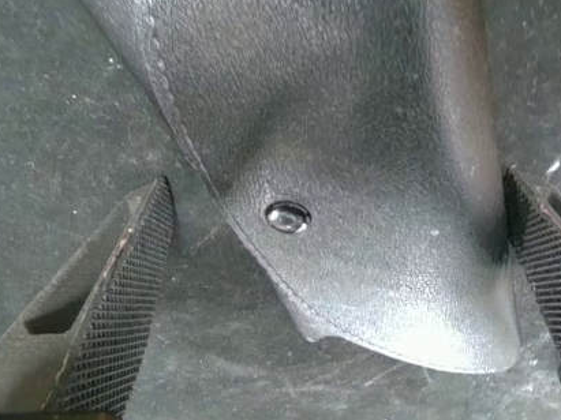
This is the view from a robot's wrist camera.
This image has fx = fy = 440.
As far as I can tell, the point at (40, 266) is 5.2 in from the camera.
Of the point at (410, 409) and the point at (530, 0), the lower depth value goes to the point at (530, 0).
In this image, the depth of the point at (367, 375) is roughly 7.6 in.
The point at (32, 47) sits 3.7 in from the camera.
The vector from the point at (32, 47) to the point at (549, 394) has a length of 11.0 in.
Relative to the camera, the point at (549, 394) sits at a depth of 9.2 in.
